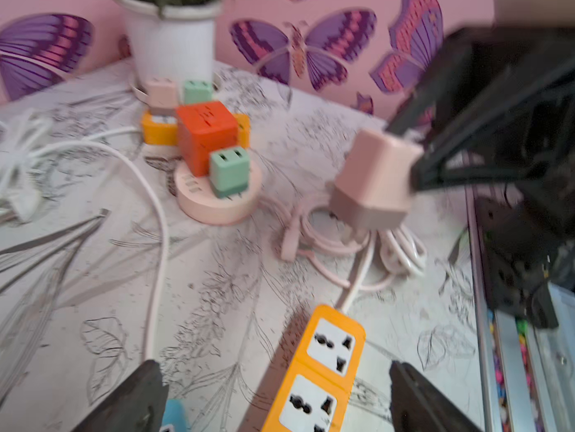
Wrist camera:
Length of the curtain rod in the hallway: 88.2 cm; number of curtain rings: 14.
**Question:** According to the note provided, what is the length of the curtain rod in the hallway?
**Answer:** 88.2 cm

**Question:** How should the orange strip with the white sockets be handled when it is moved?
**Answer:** Grasp it by its orange casing rather than pulling on its cord.

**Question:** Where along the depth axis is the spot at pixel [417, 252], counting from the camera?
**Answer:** approx. 312 millimeters

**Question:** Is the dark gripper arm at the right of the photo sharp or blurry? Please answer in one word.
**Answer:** Blurry

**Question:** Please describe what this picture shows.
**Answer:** The picture shows a robotic gripper holding a pale pink plug-like block above a floral-patterned surface, on which there are an orange power strip with white sockets, several colourful blocks, white cables and a white pot, with butterfly decorations on a pink background.

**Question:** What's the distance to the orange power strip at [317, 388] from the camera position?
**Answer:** approx. 204 millimeters

